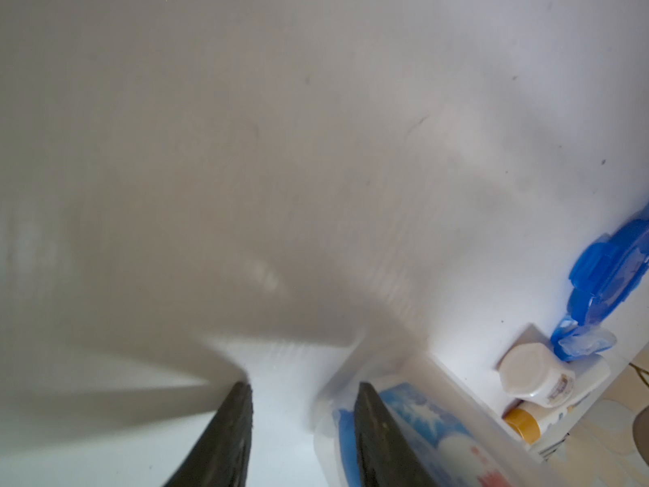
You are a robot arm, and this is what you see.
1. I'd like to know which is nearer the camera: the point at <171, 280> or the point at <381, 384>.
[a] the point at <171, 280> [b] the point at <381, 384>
[a]
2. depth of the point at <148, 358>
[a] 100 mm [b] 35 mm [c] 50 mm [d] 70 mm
[d]
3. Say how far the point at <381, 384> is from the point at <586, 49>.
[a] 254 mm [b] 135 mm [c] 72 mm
[b]
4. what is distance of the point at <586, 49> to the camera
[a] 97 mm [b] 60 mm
[a]
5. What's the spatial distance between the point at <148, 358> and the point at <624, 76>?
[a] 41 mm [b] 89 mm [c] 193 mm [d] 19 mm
[c]
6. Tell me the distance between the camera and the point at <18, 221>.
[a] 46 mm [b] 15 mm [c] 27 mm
[a]
